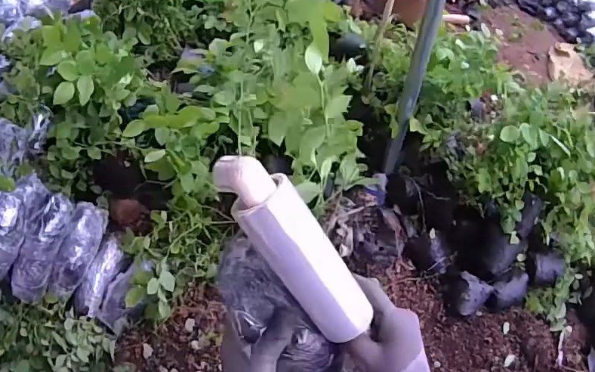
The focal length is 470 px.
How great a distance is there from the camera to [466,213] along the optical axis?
98.7 cm

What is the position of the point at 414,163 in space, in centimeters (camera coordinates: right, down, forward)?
(26.3, -5.3, 102.7)

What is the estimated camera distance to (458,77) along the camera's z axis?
847 mm

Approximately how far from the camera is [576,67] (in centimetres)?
167.5

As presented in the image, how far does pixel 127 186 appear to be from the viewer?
2.930 ft

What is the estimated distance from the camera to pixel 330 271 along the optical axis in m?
0.376

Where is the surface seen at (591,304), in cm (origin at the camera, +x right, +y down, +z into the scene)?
(76.0, 27.5, 98.7)

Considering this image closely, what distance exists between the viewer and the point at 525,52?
5.751 ft

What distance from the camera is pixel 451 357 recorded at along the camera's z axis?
2.841ft

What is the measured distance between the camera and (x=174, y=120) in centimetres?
67.2

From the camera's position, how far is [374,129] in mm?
1053
